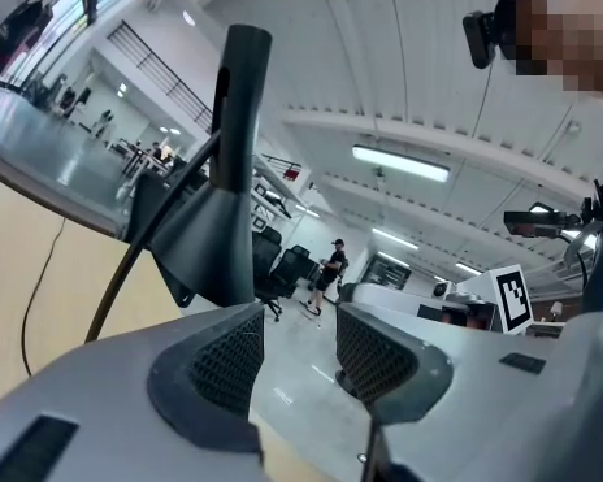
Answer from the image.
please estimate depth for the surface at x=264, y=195 283.6 centimeters
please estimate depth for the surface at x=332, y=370 230.3 centimeters
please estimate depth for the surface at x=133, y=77 288.3 centimeters
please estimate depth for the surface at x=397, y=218 420.3 centimeters
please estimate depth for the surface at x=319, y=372 217.9 centimeters
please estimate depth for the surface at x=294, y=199 357.1 centimeters
